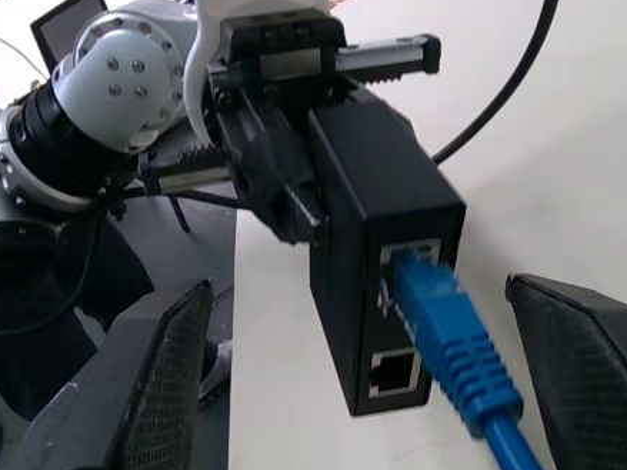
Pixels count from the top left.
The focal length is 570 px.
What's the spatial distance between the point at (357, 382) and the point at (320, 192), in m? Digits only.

0.045

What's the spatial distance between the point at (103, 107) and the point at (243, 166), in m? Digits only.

0.148

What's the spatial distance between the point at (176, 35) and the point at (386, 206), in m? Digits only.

0.179

